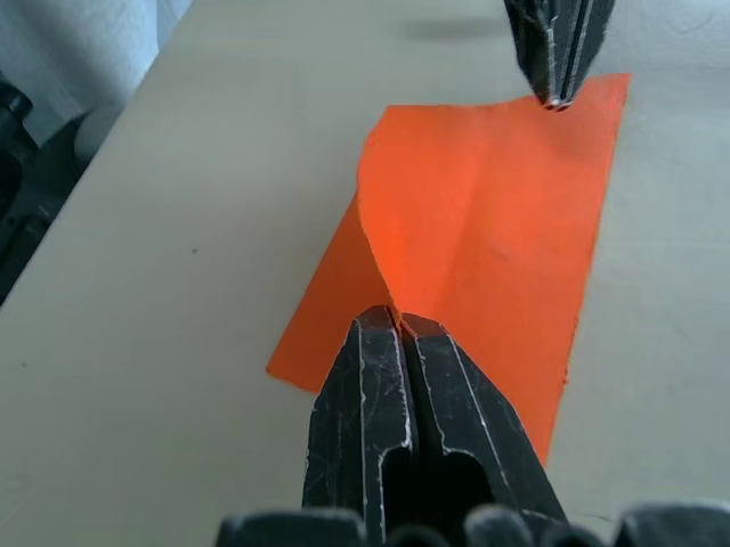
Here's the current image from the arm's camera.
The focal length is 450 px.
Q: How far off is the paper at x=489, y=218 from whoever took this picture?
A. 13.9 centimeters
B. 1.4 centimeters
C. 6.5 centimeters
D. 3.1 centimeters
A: A. 13.9 centimeters
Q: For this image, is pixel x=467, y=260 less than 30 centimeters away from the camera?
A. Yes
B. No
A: A. Yes
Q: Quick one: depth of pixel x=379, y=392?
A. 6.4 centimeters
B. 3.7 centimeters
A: A. 6.4 centimeters
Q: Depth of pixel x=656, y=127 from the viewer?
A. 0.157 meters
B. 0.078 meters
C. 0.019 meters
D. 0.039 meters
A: A. 0.157 meters
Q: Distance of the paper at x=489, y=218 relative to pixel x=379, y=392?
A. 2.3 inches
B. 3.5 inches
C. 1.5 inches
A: B. 3.5 inches
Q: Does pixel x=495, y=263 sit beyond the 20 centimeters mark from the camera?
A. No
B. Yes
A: A. No
